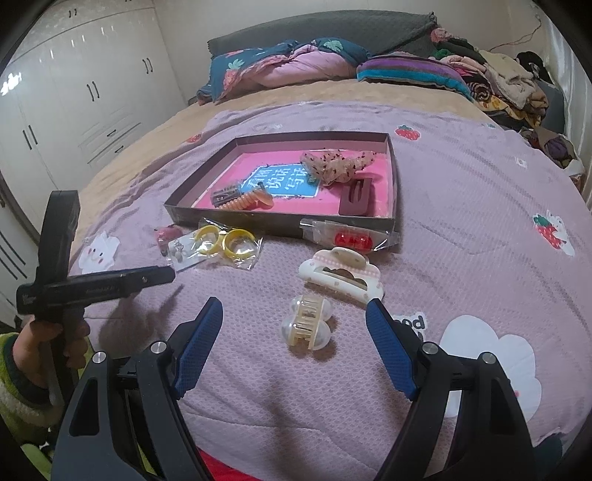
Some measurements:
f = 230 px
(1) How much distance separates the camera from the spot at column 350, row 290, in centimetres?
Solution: Roughly 18.0 centimetres
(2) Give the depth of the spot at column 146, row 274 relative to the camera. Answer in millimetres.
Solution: Roughly 187 millimetres
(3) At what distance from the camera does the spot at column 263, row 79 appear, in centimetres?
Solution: Roughly 107.7 centimetres
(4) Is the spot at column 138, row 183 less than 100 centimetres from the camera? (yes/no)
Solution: Yes
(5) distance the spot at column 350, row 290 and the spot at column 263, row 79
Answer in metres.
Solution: Roughly 1.363 metres
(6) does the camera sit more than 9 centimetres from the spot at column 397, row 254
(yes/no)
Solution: Yes
